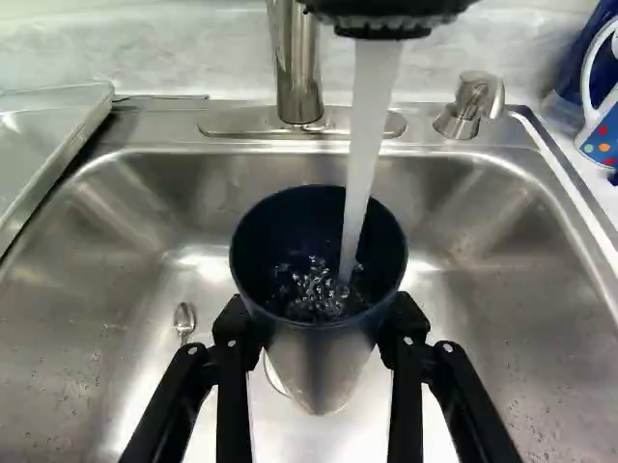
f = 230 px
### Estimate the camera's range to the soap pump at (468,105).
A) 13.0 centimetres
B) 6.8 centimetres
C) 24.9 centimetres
C) 24.9 centimetres

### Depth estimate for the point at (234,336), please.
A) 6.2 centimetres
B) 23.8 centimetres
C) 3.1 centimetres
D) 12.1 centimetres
D) 12.1 centimetres

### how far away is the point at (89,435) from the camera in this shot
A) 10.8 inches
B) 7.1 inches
A) 10.8 inches

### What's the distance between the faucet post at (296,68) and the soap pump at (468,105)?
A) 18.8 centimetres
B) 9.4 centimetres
A) 18.8 centimetres

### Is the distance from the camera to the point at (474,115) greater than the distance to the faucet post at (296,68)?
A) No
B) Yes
B) Yes

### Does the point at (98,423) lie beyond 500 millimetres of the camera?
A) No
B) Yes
A) No

